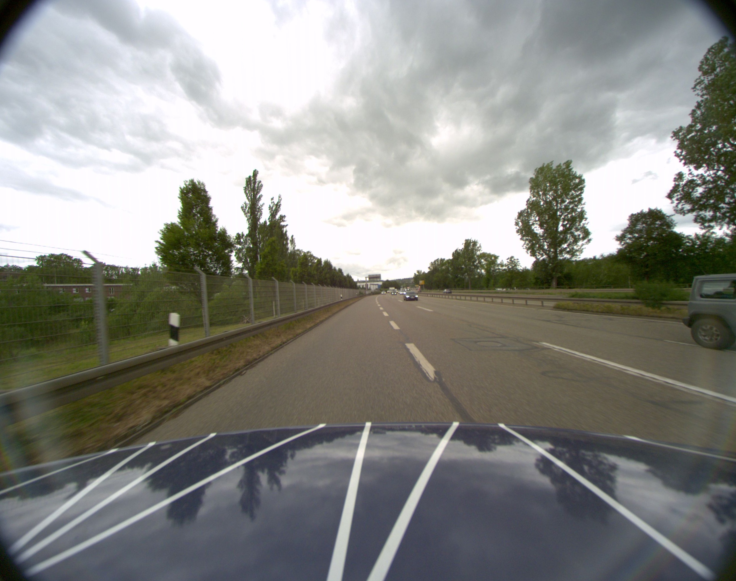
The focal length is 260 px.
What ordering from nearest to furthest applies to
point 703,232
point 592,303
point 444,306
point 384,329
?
point 384,329, point 592,303, point 444,306, point 703,232

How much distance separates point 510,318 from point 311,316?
1039 centimetres

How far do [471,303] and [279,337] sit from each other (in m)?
19.9

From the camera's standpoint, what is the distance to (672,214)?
31.6 m

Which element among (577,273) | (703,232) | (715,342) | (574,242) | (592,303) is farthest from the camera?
(577,273)

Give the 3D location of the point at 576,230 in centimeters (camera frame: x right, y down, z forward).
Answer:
(3711, -1066, 4619)

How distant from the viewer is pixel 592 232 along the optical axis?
46018 millimetres

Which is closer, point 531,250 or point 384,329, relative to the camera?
point 384,329

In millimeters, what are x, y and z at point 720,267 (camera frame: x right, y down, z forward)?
(41068, -2627, 30109)

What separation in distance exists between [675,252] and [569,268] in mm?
24356

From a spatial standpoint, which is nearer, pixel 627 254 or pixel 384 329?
pixel 384 329

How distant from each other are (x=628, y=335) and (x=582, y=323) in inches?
106

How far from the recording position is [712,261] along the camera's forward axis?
98.1ft

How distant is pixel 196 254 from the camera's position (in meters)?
10.0

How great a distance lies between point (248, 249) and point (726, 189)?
67928 mm

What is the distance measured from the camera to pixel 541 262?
52.2m

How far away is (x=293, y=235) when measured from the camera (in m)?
52.9

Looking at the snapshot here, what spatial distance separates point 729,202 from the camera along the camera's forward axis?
83.2ft

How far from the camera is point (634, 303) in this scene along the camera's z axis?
24.9ft

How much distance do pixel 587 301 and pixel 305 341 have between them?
1547cm

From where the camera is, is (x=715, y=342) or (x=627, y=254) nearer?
(x=715, y=342)

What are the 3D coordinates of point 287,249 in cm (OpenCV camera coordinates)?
(-1620, -807, 5197)

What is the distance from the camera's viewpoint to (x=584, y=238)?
45137 millimetres
